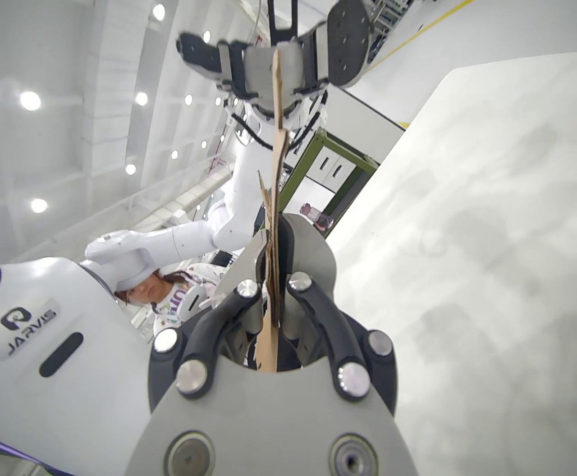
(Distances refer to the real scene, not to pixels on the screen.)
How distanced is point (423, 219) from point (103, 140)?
5.30 meters

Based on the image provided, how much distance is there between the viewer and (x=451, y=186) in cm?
30.0

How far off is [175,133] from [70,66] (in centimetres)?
228.2

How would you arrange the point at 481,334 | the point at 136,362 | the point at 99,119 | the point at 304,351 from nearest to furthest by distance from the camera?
1. the point at 304,351
2. the point at 481,334
3. the point at 136,362
4. the point at 99,119

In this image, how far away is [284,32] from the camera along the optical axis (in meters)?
0.24

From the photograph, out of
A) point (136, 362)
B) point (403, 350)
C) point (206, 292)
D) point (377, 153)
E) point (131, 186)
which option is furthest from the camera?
point (131, 186)

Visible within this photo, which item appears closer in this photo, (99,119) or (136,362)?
(136,362)

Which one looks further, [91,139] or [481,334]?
[91,139]

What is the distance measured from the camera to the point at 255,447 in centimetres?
4.4

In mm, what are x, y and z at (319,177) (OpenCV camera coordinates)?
(239, -342, 1575)

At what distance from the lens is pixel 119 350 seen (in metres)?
0.34

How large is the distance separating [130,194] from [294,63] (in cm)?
587.2

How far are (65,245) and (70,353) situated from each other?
5108mm

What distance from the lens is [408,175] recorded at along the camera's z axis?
16.35 inches

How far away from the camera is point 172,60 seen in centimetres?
393.8

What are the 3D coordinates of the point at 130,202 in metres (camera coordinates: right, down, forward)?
(-3.613, -0.486, 4.806)

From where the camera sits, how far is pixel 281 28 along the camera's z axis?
0.776ft

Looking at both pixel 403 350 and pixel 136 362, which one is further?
pixel 136 362

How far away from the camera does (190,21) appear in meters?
3.75

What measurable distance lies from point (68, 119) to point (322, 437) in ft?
16.93

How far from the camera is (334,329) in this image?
0.222ft

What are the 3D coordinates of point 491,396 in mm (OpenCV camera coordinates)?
(165, 141, 151)

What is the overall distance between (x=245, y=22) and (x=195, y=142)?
10.115ft
